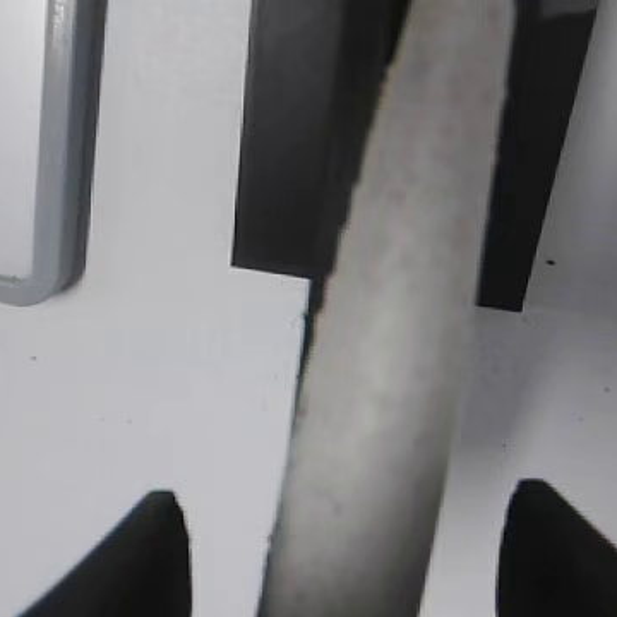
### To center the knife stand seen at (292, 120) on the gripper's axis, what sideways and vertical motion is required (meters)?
0.011 meters to the left, 0.046 meters up.

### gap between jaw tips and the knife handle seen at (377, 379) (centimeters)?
4.7 centimeters.

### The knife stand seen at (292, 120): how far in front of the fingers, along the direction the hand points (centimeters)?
11.3 centimeters.

